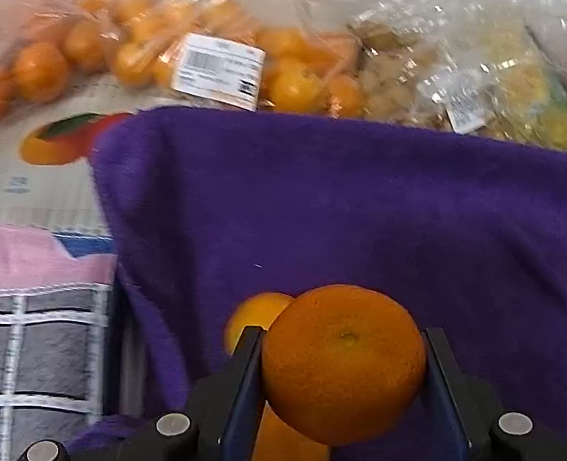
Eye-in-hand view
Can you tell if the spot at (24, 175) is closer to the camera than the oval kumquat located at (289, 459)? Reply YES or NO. NO.
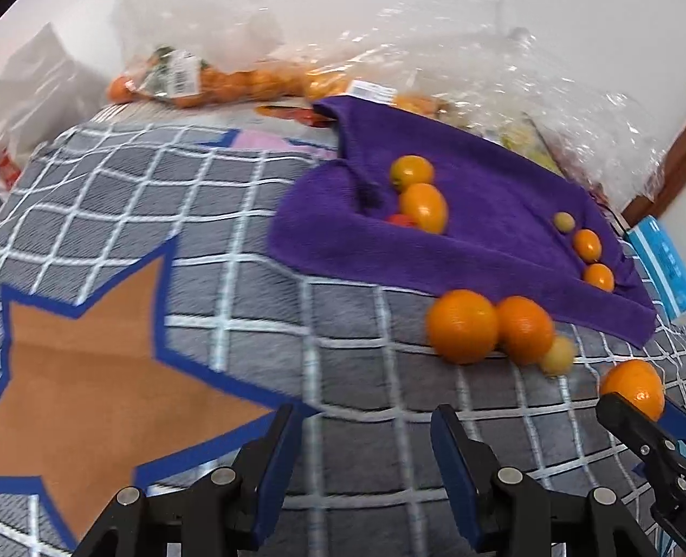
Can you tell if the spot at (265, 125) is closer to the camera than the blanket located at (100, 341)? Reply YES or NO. NO.
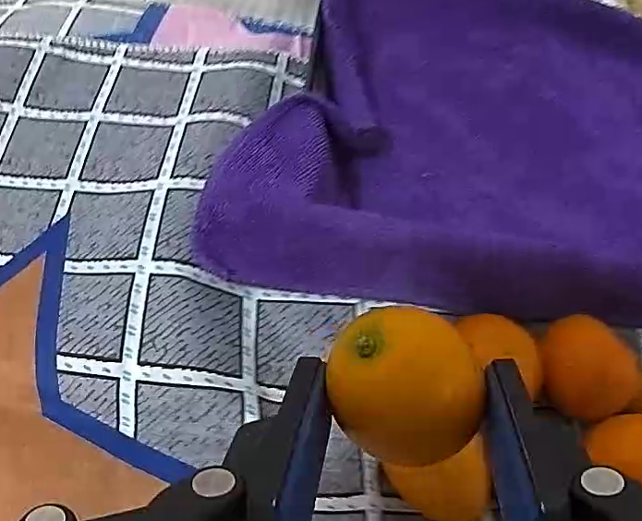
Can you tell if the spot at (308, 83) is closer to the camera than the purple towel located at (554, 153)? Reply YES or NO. YES.
